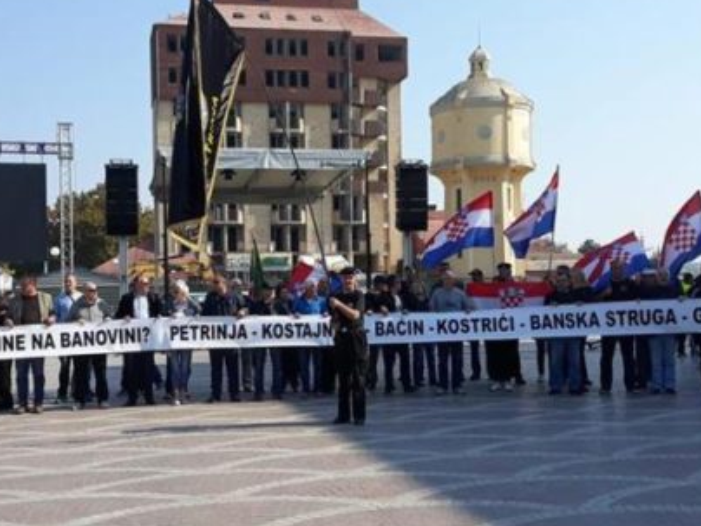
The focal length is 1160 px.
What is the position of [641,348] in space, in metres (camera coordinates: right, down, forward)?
(4.16, 1.22, 16.79)

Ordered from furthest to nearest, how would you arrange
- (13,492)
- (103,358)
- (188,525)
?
(103,358)
(13,492)
(188,525)

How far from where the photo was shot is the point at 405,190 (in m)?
24.2

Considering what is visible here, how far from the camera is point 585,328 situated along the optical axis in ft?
54.1

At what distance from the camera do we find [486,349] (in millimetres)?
17908

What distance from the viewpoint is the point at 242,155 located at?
84.0ft

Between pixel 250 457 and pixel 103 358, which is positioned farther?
pixel 103 358

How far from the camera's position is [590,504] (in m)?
8.34

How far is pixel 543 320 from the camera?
1679 centimetres

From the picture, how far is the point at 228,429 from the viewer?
1328cm

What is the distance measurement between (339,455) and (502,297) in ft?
27.5

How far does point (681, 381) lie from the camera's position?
1858 centimetres

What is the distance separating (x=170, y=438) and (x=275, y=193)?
57.0 feet

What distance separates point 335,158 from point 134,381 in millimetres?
10736

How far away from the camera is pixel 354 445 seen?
1164cm

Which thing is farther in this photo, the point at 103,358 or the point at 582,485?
the point at 103,358

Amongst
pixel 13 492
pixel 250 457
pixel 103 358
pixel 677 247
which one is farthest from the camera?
pixel 677 247

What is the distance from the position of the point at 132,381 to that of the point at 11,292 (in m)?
2.68

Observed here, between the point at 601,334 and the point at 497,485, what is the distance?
25.1 ft

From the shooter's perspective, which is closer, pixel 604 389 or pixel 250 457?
pixel 250 457

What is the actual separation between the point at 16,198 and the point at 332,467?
2547 centimetres

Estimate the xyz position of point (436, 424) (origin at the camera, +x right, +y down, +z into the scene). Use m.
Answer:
(0.98, 1.85, 13.35)

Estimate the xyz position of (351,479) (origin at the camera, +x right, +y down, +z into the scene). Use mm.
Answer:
(6, 1785, 9552)
